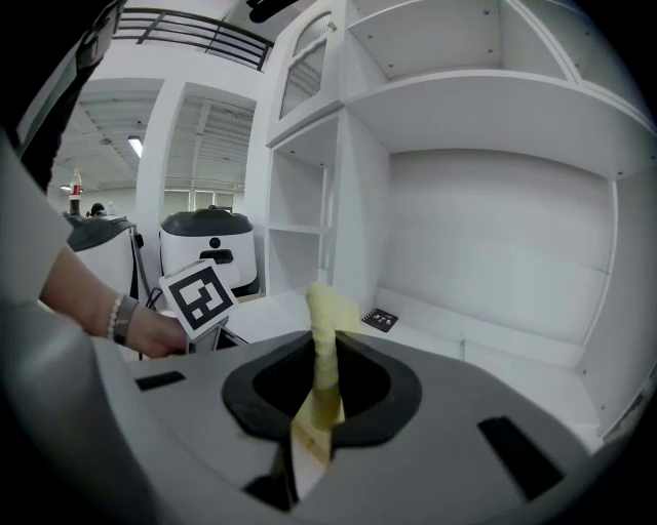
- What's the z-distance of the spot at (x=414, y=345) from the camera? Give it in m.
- I'd say 0.323 m.
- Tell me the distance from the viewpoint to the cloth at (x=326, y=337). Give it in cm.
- 9.3 cm or so.
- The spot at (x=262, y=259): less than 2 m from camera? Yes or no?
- yes
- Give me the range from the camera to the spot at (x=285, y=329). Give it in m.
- Roughly 0.363 m.
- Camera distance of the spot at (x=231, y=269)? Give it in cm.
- Close to 73.1 cm.
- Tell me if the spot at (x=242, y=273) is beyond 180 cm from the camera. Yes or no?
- no
